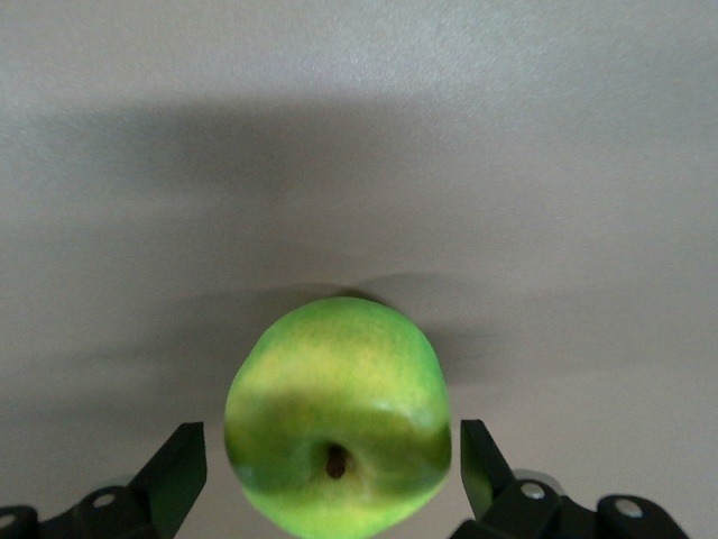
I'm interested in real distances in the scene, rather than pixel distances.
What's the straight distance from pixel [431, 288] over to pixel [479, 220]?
The distance from pixel [431, 288] to pixel [479, 220] is 33 millimeters.

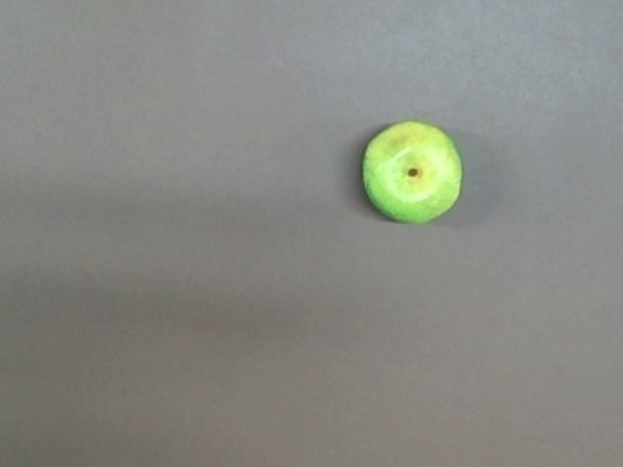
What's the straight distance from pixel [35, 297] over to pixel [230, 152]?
The distance from pixel [35, 297] to pixel [230, 152] is 214 millimeters.

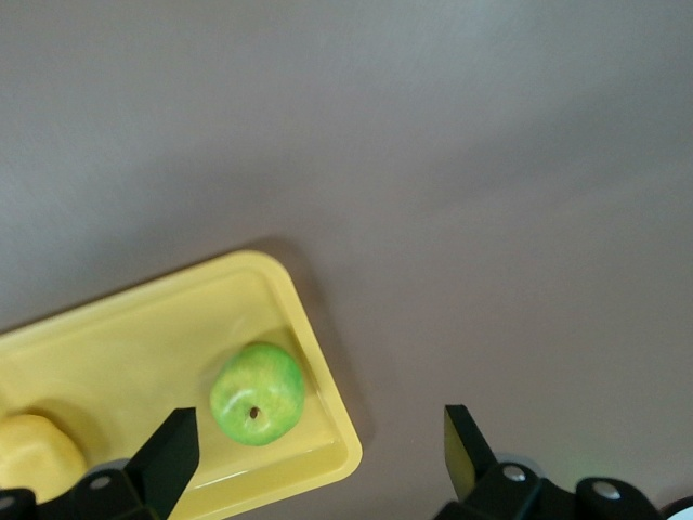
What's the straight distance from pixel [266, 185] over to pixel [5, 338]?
The distance from pixel [266, 185] to pixel [5, 338] is 250 millimeters.

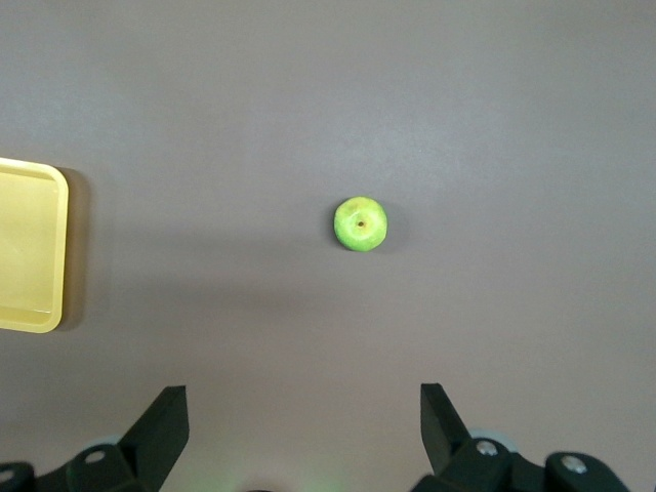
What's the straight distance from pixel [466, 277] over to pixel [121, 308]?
The distance from pixel [466, 277] to pixel [121, 308] is 559 millimeters.

